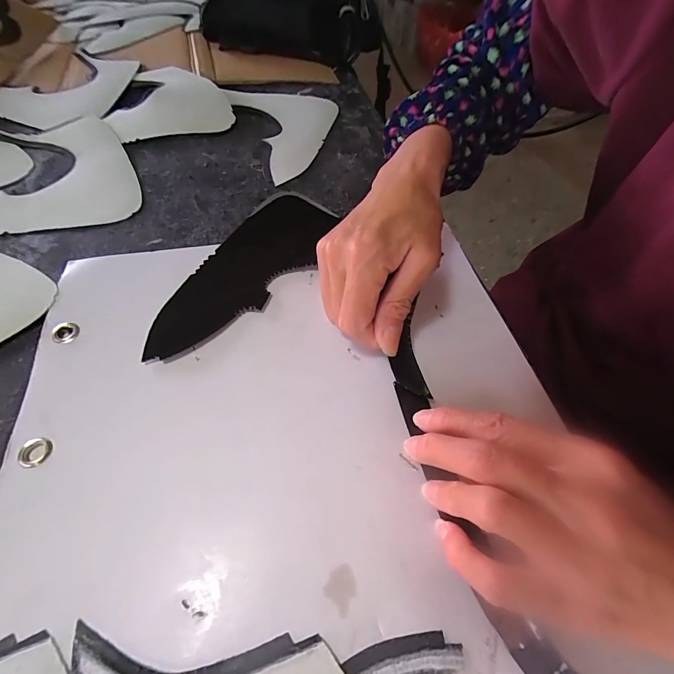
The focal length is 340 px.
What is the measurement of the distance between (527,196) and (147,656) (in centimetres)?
182.5

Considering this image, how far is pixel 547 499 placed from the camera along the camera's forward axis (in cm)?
13.3

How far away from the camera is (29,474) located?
182mm

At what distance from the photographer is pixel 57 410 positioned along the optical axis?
203mm

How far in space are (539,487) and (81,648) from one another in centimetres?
20.0

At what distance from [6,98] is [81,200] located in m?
0.240

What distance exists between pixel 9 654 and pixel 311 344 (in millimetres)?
196

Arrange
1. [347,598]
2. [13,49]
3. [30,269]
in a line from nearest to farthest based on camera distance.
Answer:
[347,598] → [30,269] → [13,49]

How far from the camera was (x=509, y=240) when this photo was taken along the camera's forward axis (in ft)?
4.791

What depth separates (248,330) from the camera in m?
0.237

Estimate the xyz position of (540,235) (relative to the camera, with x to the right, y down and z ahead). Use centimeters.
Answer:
(88.3, -44.0, 148.8)

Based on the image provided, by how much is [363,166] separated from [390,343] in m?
0.242

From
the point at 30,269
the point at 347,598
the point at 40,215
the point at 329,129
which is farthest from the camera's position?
the point at 329,129

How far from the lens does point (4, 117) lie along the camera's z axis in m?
0.390

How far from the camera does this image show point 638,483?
0.442 feet

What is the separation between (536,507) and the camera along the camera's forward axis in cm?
13.2

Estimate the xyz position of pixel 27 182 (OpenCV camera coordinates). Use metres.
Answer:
(-0.296, -0.148, 0.329)

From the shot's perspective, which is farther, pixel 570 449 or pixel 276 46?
pixel 276 46

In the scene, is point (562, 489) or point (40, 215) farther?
point (40, 215)

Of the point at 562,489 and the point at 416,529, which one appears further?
the point at 416,529

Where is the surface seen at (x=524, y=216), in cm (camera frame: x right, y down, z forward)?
(83.4, -53.7, 153.0)

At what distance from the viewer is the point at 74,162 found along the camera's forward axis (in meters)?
0.336

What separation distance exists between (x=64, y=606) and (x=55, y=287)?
20.0cm
